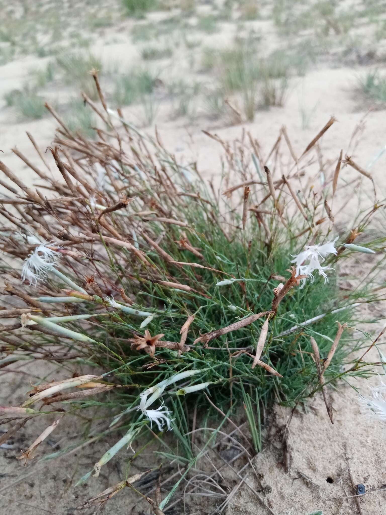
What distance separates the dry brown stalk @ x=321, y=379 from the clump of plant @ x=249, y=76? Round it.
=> 109 cm
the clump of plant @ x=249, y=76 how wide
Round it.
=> 23 cm
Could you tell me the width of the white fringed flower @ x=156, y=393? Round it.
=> 3 cm
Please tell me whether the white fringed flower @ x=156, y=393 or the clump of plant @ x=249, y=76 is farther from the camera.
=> the clump of plant
